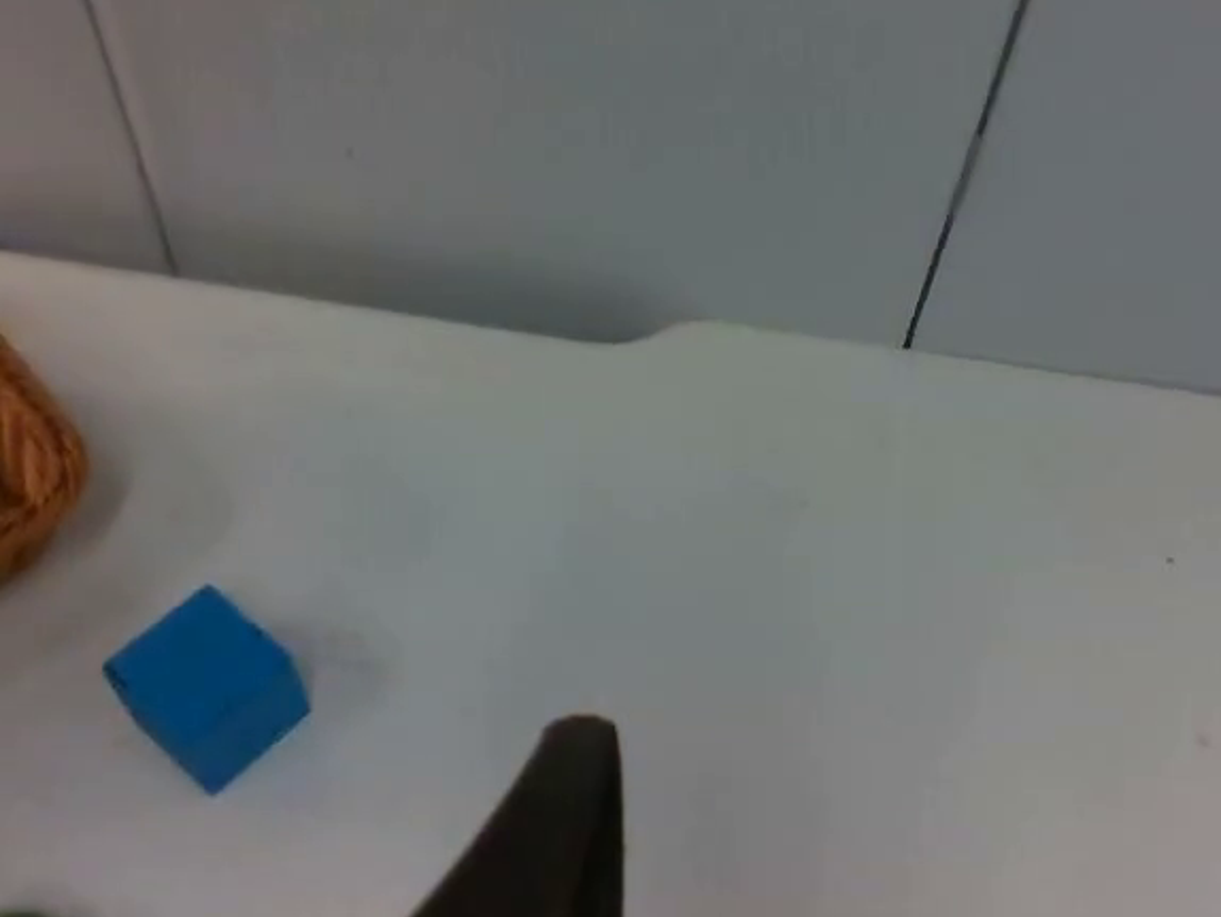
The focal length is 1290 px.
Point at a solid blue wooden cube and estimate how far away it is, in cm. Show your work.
Position in the image: (205, 686)
Edge pixels: (156, 622), (266, 750)
Apparent size = sqrt((266 - 156)^2 + (750 - 622)^2) = 169 px
Physical size ≈ 6.6 cm
Distance = focal length * physical size / apparent size = 1290 * 6.6 / 169 = 50.4 cm
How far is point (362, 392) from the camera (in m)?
0.637
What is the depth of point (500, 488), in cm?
60.8
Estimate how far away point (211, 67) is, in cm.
59.6
